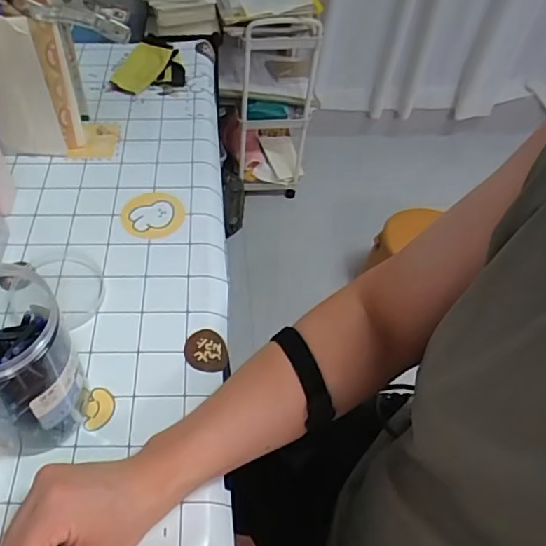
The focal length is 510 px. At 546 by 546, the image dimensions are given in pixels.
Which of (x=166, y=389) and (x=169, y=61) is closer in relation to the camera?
(x=166, y=389)

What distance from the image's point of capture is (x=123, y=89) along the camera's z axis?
80.1cm

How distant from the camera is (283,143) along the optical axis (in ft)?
5.858

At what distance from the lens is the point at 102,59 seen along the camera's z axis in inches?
33.30

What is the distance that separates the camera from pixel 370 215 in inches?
81.36

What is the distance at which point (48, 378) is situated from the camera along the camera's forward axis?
1.319 ft

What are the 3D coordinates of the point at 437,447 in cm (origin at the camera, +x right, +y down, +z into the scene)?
(10.3, 11.2, 34.1)

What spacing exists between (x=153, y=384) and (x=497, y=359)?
1.052 ft

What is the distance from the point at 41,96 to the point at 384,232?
100.5 centimetres

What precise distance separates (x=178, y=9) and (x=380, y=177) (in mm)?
1087

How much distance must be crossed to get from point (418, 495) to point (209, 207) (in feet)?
1.399

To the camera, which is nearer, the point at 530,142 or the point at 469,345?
the point at 469,345

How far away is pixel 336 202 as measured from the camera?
2.026m

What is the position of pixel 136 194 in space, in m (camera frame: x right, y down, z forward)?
(-0.181, -0.103, 0.659)

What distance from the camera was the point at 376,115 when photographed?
81.32 inches

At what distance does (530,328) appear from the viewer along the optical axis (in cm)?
27.3

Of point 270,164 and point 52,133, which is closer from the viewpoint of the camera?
point 52,133

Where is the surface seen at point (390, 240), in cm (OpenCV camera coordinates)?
(30.5, -8.5, 141.8)

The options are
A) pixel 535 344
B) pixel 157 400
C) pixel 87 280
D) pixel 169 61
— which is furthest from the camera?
pixel 169 61

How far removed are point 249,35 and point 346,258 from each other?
0.936 meters

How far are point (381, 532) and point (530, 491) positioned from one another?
0.191 meters

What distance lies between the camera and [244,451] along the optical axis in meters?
0.425

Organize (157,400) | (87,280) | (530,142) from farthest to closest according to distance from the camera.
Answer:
1. (87,280)
2. (157,400)
3. (530,142)
